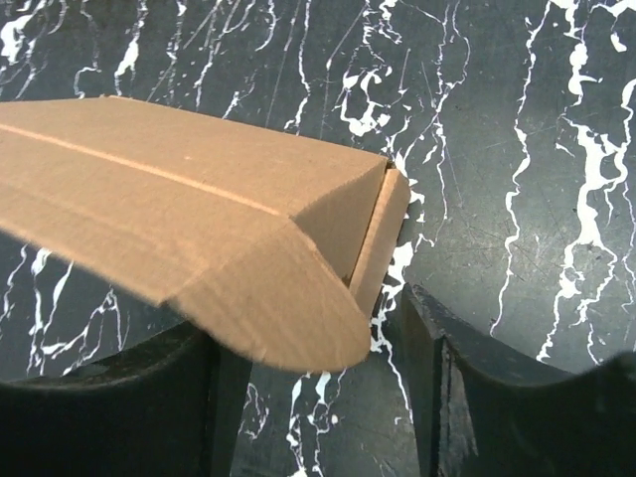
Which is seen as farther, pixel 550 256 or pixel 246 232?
pixel 550 256

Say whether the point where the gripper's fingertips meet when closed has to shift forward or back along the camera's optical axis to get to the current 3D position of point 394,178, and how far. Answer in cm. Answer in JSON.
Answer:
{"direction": "forward", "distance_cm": 4.4}

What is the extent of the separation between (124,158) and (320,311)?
0.273ft

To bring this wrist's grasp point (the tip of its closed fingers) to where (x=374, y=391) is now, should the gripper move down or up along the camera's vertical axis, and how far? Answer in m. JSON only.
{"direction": "down", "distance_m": 0.064}

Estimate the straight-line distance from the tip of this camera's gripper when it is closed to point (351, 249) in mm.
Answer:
30

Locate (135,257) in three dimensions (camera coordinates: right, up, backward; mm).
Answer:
(-35, -4, -86)

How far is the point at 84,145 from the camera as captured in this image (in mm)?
148

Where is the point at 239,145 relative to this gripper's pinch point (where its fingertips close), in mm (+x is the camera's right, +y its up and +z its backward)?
(-35, 57, -32)

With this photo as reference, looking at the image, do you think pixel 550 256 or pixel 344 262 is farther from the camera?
pixel 550 256

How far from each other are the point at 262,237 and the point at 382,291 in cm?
15.0

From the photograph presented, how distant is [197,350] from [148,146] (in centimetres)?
9.4

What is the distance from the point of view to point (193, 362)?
0.089 m

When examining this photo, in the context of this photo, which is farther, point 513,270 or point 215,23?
point 215,23

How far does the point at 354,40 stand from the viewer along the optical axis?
0.268 m

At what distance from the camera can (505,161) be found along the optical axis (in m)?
0.226

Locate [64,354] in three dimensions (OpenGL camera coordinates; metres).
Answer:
(-0.175, -0.080, -0.309)

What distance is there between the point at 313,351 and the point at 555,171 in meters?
0.185

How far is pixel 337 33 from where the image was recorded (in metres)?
0.272

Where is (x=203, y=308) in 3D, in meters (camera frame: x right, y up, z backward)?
(-0.021, -0.013, -0.080)

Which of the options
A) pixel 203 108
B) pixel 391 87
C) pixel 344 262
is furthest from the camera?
pixel 203 108

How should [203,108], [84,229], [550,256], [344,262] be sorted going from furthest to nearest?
[203,108]
[550,256]
[344,262]
[84,229]

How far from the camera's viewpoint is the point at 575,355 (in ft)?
0.661

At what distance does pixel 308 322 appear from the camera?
0.320 feet

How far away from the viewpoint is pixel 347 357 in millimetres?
103

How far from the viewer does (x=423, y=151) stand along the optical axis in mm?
243

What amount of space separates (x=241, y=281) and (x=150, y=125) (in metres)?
0.134

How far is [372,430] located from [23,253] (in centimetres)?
28.4
